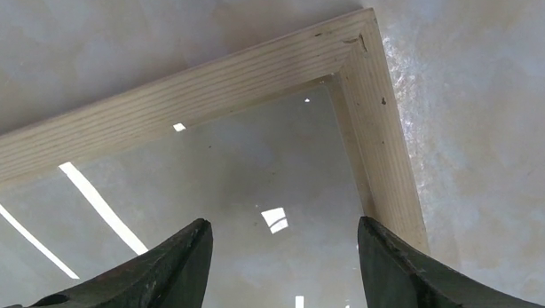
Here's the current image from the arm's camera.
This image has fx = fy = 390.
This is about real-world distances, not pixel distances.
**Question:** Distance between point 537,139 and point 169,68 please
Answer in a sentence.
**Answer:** The direct distance between point 537,139 and point 169,68 works out to 141 millimeters.

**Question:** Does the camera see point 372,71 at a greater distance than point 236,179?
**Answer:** No.

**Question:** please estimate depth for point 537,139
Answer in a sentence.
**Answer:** In this image, the depth of point 537,139 is roughly 140 millimeters.

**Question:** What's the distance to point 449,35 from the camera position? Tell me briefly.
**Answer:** From the lens, point 449,35 is about 132 millimeters away.

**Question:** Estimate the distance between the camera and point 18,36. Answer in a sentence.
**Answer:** The estimated depth of point 18,36 from the camera is 143 millimeters.

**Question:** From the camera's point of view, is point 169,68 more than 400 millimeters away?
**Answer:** No.

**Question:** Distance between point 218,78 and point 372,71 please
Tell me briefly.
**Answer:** The distance separating point 218,78 and point 372,71 is roughly 48 millimeters.

